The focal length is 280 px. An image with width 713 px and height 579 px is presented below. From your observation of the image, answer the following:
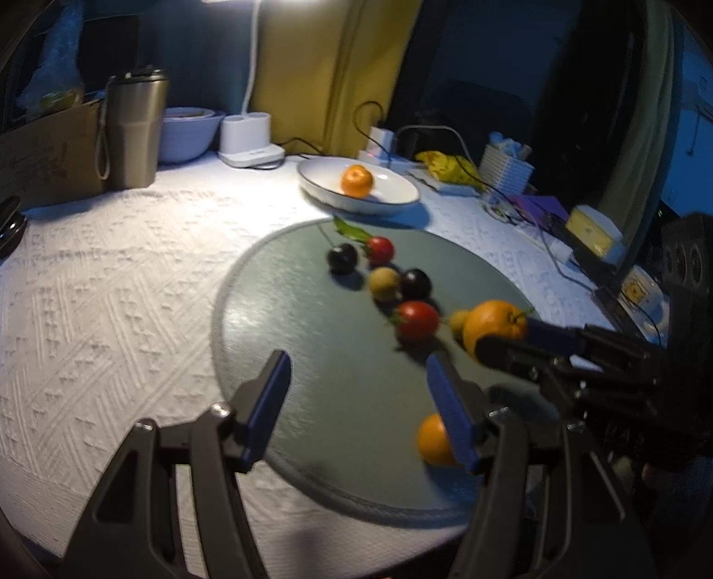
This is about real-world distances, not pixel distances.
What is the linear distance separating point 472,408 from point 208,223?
279mm

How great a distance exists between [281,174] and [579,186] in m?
1.098

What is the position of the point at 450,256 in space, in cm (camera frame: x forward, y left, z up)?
(31.2, -11.0, 3.9)

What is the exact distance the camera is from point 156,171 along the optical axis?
0.320m

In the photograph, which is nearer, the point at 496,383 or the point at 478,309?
the point at 478,309

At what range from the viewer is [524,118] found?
67.2 cm

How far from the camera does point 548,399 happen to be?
0.096 metres

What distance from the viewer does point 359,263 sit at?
25.9cm

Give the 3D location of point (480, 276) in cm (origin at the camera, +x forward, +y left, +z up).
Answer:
(29.5, -14.0, 1.5)

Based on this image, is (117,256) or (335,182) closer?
(117,256)

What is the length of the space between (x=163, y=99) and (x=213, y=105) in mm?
177

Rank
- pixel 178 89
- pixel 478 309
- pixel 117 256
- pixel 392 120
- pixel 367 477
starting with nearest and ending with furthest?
pixel 367 477 → pixel 478 309 → pixel 117 256 → pixel 178 89 → pixel 392 120

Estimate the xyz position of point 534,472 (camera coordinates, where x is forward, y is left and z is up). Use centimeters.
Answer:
(13.2, -12.3, -12.7)

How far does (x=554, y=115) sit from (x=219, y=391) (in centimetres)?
134.9

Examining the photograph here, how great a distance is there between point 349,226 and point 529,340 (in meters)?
0.217

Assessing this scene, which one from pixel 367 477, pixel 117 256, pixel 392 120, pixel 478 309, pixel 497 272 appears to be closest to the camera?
pixel 367 477

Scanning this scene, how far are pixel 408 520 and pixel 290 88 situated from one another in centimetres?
57.8

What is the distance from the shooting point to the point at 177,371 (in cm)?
13.6

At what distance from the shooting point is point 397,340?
7.82 inches

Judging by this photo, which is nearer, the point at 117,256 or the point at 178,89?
the point at 117,256

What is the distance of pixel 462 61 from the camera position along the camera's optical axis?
19.01 inches

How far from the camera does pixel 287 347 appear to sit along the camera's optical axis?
17.2 cm

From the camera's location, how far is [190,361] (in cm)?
14.5
